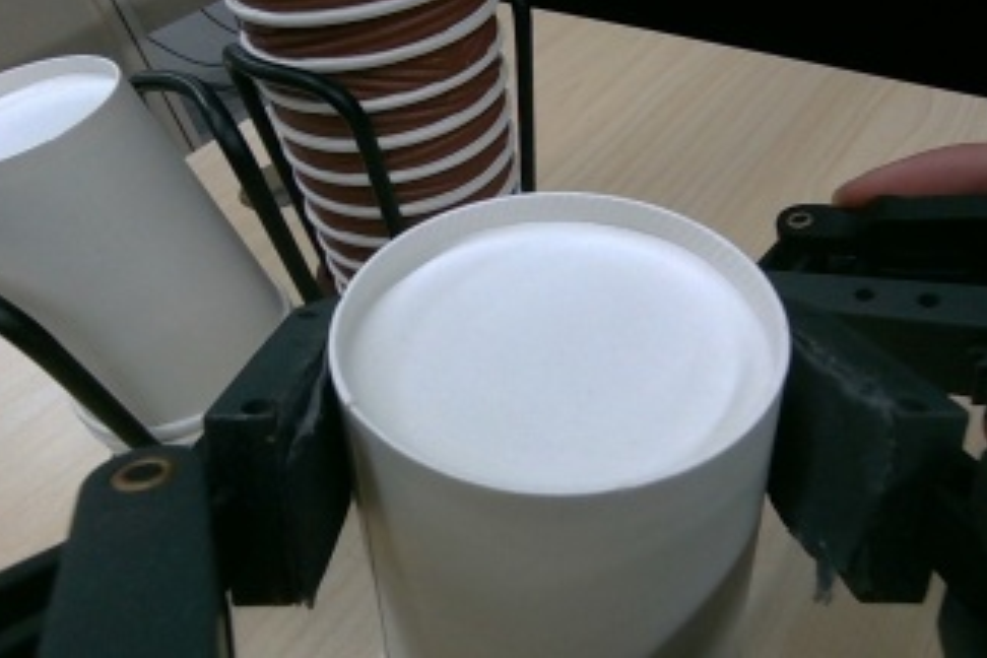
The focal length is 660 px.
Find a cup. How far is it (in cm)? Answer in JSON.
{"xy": [558, 336], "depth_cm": 8.3}
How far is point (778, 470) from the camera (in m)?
0.085
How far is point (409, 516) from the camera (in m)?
0.073
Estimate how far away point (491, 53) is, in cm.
21.9
